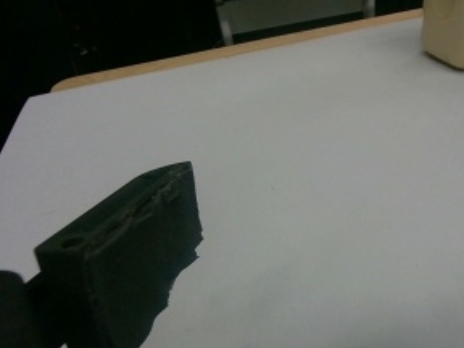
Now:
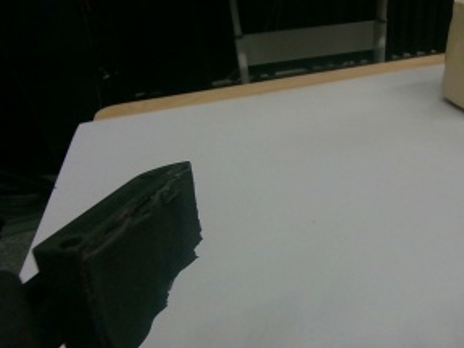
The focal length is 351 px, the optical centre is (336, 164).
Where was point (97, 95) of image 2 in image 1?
[73, 69]
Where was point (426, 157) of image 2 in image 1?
[401, 114]
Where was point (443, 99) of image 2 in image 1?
[424, 52]
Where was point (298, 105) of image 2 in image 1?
[268, 67]
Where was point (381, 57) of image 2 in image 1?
[370, 18]
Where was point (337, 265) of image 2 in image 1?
[297, 233]
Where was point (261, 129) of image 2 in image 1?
[227, 94]
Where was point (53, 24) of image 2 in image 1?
out of view
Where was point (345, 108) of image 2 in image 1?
[318, 67]
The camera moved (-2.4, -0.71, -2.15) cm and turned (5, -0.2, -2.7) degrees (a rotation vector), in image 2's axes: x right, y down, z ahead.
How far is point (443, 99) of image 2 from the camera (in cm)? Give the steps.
Match in image 1: (424, 52)
Lens distortion: small
Without the rotation = (424, 52) rotated by (-5, 0.2, 2.7) degrees = (428, 89)
Disparity in x = 428 - 443 = -15 px
Pixels from centre = 428 - 336 = 92 px
Depth = (focal length × move right - pixels from centre × move ahead) / disparity = (351 × (-2.4) - 92 × (-2.15)) / (-15) = (-842.4 - (-197.8)) / (-15) = -644.6 / (-15) = 43.0 cm
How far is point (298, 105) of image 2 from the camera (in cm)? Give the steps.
Match in image 1: (268, 67)
Lens distortion: small
Without the rotation = (268, 67) rotated by (-5, 0.2, 2.7) degrees = (274, 96)
Disparity in x = 274 - 298 = -24 px
Pixels from centre = 274 - 336 = -62 px
Depth = (focal length × move right - pixels from centre × move ahead) / disparity = (351 × (-2.4) - (-62) × (-2.15)) / (-24) = (-842.4 - 133.3) / (-24) = -975.7 / (-24) = 40.7 cm
